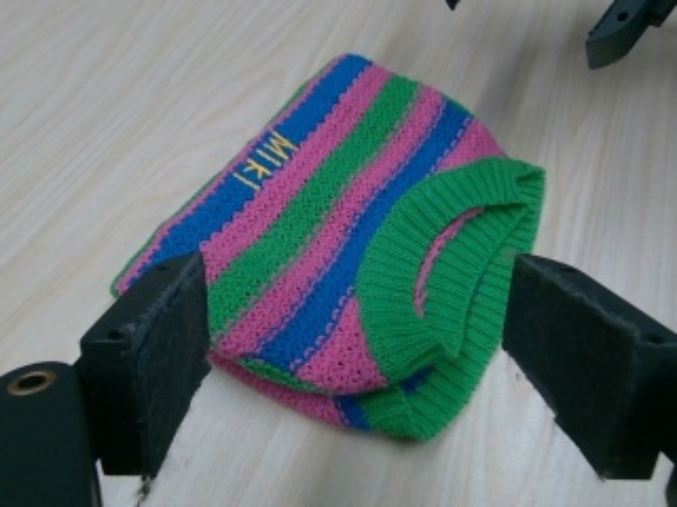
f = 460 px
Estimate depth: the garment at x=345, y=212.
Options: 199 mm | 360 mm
199 mm
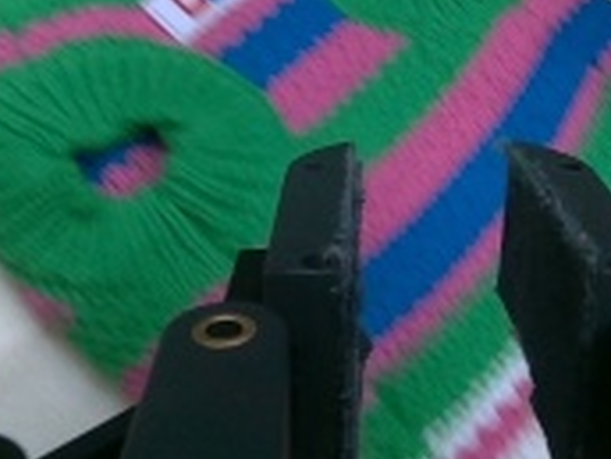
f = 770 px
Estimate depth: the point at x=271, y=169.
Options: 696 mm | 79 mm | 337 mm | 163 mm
163 mm
